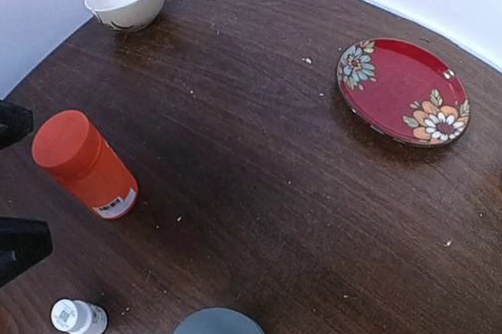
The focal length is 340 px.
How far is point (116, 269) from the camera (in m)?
0.296
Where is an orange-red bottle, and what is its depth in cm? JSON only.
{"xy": [69, 149], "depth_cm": 22.2}
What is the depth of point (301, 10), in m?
0.398
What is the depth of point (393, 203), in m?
0.277
